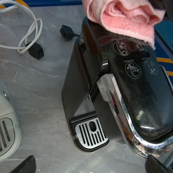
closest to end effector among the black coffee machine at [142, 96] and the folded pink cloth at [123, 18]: the black coffee machine
